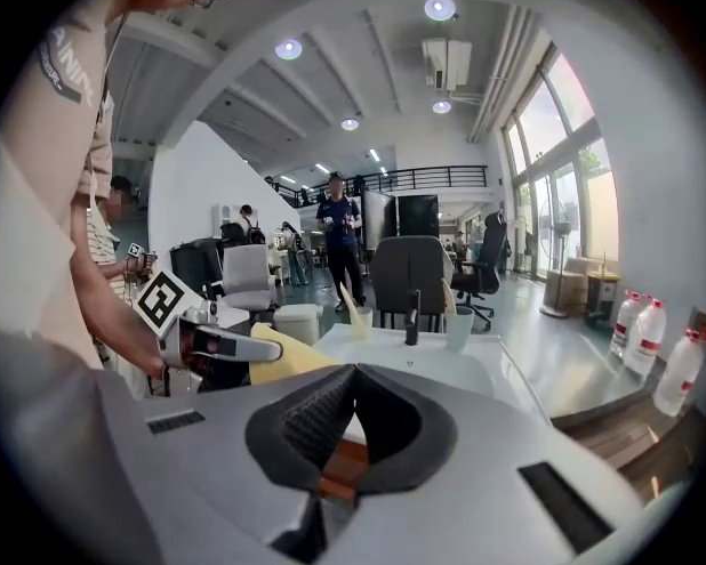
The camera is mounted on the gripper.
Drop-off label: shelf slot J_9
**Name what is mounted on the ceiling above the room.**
Round lights

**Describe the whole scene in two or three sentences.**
A gripper with dark, padded jaws is in the foreground, in front of a white table, with a person's arm and another device carrying a black-and-white square marker on the left. Behind them is a large, bright room with office chairs, several people and a railed upper level. Tall windows and three clear bottles with red labels are on the right.

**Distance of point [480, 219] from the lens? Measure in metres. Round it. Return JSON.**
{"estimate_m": 5.0}

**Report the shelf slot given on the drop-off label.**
The drop-off label gives shelf slot J_9.

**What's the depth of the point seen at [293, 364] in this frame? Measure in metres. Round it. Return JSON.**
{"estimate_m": 0.2}

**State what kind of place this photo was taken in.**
It was taken in a large indoor workspace with a high white ceiling.

